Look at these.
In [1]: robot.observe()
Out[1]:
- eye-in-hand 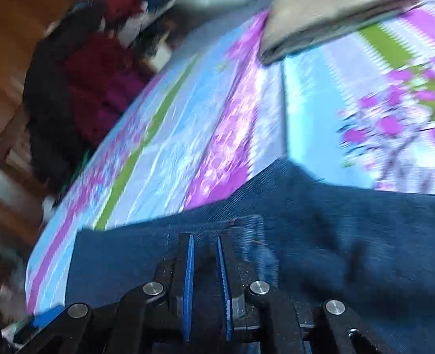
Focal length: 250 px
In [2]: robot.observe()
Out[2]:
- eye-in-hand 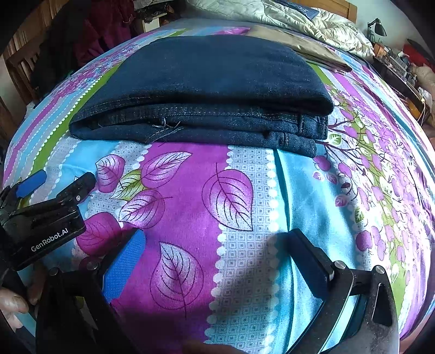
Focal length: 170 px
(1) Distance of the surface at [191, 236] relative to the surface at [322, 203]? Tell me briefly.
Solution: Close to 10.8 centimetres.
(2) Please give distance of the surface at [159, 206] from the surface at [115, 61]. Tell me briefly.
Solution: Somewhere around 45.1 centimetres.
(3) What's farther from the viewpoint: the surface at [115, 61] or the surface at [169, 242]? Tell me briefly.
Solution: The surface at [115, 61].
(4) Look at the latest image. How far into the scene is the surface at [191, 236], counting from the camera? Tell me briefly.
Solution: Estimated at 11.0 centimetres.
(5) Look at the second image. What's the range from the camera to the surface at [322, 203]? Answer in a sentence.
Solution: It's about 12.0 centimetres away.
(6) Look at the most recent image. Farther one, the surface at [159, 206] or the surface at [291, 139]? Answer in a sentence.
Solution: It would be the surface at [291, 139].
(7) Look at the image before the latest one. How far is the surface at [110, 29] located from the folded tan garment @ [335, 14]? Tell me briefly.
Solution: roughly 132.0 centimetres
